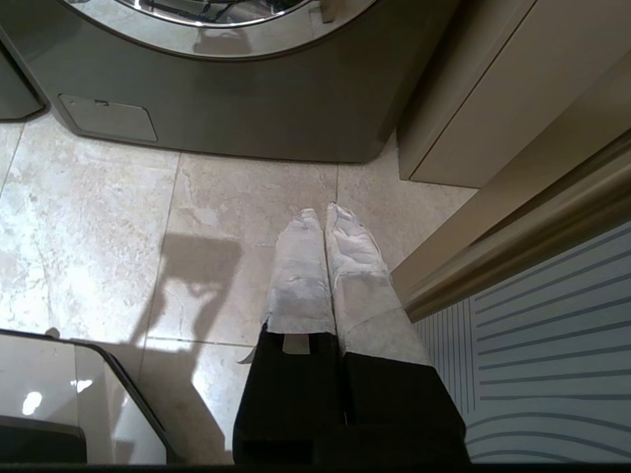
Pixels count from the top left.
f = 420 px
viewer distance to the spot at <7, 230> (meters) = 0.756
depth diff the spot at <94, 118> - the spot at <78, 52> (meters) = 0.151
depth of the spot at <18, 368> (meters) = 0.466
distance from the spot at <236, 62> to the spot at <94, 118> (meters) = 0.335
distance camera to the spot at <117, 408> (meters) = 0.470
